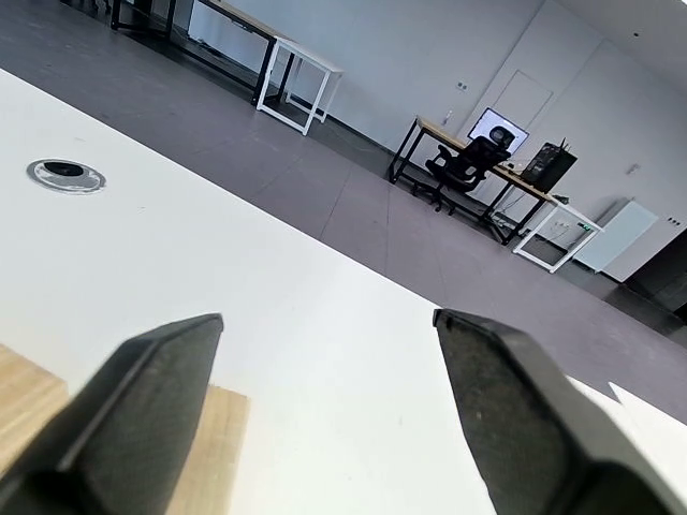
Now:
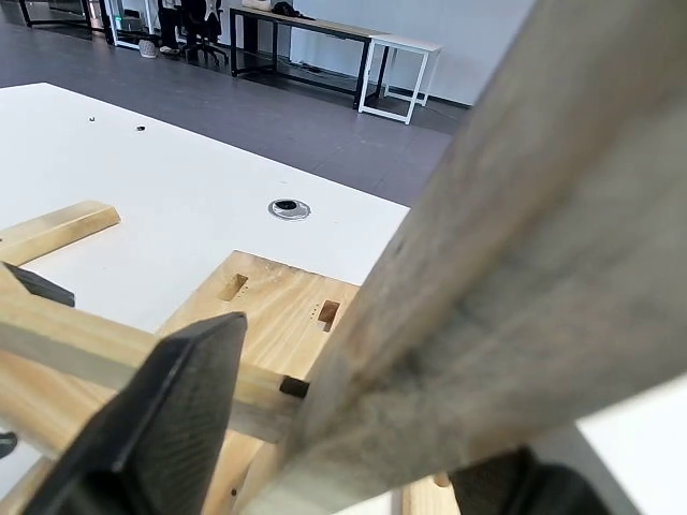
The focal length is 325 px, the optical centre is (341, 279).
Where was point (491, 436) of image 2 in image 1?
out of view
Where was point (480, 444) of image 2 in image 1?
out of view
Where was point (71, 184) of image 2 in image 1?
out of view
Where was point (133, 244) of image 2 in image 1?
out of view
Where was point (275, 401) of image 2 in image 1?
out of view
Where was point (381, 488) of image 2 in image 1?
out of view
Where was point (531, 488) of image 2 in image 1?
on the gripper
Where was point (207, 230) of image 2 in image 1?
out of view
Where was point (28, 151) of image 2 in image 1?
out of view
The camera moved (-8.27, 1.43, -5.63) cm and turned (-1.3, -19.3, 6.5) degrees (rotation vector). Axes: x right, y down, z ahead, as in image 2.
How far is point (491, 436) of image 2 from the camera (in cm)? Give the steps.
Match in image 1: out of view, so can't triangulate
Estimated depth ~ 5.8 cm
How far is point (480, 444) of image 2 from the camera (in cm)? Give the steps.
Match in image 1: out of view, so can't triangulate
Estimated depth ~ 6.0 cm
